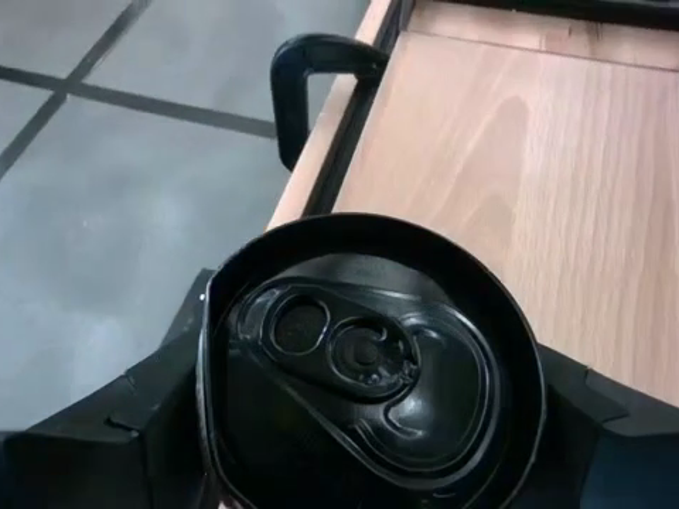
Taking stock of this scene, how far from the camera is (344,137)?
12.55 inches

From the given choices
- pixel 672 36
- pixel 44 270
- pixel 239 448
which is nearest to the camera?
pixel 239 448

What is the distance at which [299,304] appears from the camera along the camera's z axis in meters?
0.07

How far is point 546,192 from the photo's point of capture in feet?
0.92

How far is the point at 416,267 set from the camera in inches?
3.03

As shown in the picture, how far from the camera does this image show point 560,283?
25.0 cm

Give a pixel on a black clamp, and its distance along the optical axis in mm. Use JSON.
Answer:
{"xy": [318, 64], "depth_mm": 353}

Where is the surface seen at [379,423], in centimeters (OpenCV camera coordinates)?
(0.6, 2.4, 6.5)

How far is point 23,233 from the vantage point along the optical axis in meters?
1.24

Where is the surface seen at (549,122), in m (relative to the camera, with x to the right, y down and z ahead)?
(0.134, -0.085, 0.306)

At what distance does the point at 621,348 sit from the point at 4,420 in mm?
1238

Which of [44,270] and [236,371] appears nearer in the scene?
[236,371]

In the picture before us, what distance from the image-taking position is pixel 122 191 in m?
1.31

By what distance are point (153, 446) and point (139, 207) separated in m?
1.35

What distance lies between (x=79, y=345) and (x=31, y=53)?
4.100 feet

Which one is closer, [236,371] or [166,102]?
[236,371]

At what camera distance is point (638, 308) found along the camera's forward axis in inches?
9.64
